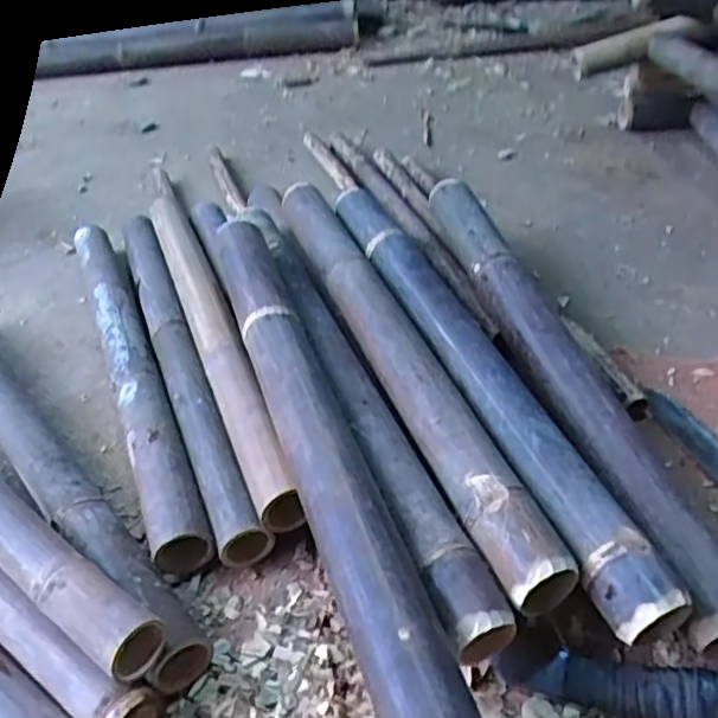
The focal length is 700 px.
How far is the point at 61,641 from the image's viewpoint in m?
0.54

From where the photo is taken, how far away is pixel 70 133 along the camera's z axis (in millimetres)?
1490

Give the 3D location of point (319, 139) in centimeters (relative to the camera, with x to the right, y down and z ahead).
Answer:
(-7.6, -41.9, 133.2)

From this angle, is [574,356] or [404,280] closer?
[574,356]

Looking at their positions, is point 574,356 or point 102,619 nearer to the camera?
point 102,619

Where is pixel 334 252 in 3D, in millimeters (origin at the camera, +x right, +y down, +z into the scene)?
(-29, -128, 843)

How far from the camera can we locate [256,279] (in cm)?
75.1

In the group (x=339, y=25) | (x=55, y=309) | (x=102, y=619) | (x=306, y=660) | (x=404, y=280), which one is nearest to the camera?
(x=102, y=619)

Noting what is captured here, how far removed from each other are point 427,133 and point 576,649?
1.17 meters

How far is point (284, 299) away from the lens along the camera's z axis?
2.444 feet

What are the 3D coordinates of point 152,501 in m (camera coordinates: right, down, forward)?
(-0.192, 0.132, 0.646)

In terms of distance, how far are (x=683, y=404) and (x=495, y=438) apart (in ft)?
0.83

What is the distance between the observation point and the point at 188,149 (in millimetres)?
1368

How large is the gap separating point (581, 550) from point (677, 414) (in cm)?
26.3

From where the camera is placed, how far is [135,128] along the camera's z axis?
1.50m

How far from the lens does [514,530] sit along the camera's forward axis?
1.722 ft

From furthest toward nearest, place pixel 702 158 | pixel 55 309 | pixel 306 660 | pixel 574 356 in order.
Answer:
pixel 702 158, pixel 55 309, pixel 574 356, pixel 306 660

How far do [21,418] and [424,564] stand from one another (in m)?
0.47

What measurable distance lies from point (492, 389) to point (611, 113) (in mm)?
850

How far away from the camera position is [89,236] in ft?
3.41

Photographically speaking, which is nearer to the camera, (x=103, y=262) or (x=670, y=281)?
(x=670, y=281)

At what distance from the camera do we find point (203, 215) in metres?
1.07

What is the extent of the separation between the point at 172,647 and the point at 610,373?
1.632 feet
